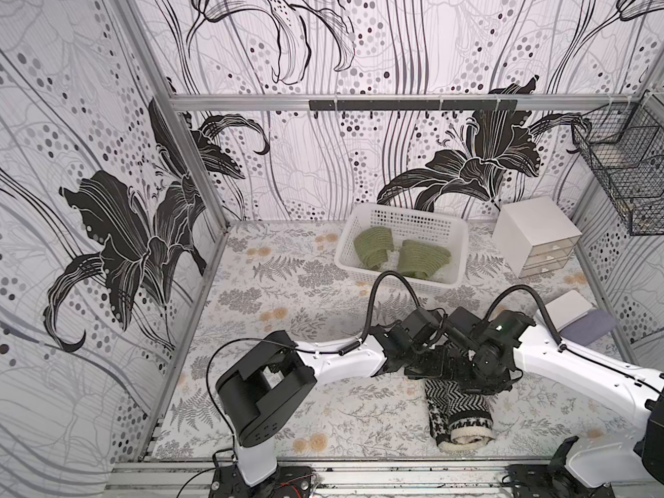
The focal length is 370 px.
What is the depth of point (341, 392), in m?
0.881
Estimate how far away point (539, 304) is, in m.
0.604
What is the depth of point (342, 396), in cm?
87.3
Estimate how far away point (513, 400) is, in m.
0.862
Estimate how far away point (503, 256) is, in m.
1.139
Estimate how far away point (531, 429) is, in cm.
82.2
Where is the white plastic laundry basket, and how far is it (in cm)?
(430, 248), 105.3 cm
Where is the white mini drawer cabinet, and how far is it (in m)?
(535, 236), 0.999 m
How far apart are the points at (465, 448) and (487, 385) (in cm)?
19.9
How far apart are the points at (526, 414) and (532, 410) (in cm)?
2.0
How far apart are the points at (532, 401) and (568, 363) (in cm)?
41.6
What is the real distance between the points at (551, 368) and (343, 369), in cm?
29.9
